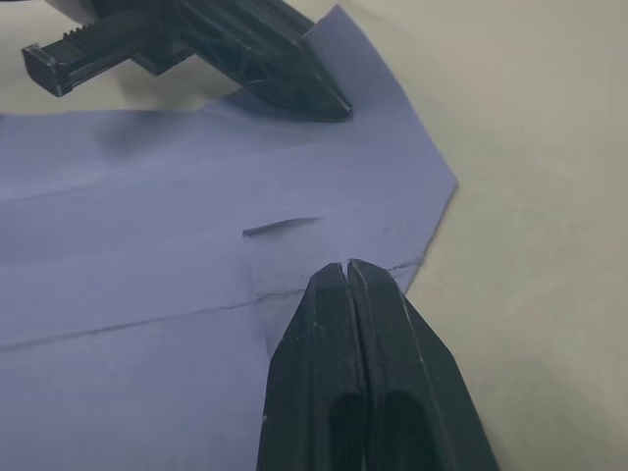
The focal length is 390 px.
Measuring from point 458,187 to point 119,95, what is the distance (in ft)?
0.47

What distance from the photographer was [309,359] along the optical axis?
0.06 m

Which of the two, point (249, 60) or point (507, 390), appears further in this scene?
point (249, 60)

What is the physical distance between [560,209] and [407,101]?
2.72 inches

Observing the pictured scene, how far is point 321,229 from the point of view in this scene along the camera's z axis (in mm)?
115

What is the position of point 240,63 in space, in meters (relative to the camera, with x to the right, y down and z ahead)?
(-0.025, -0.058, 0.130)

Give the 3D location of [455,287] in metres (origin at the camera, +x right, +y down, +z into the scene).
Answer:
(0.039, 0.015, 0.106)

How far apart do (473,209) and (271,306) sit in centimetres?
7.0

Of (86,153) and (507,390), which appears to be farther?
(86,153)

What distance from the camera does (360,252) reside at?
10.9 centimetres

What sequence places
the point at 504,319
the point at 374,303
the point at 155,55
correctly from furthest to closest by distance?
the point at 155,55
the point at 504,319
the point at 374,303

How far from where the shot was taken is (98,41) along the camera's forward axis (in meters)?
0.12

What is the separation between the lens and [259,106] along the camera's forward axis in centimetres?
14.9

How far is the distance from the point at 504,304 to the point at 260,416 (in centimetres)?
6.8

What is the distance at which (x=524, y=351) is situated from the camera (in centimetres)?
9.2

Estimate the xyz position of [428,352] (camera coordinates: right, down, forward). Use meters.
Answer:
(0.019, 0.020, 0.064)

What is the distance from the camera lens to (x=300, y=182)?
0.416 feet

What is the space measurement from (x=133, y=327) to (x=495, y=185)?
118 millimetres

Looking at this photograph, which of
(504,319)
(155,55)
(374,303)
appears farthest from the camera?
(155,55)

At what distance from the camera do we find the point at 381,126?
0.473 feet

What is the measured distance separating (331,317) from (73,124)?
0.14 m

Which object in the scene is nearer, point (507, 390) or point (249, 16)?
point (507, 390)

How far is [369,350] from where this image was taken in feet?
0.20
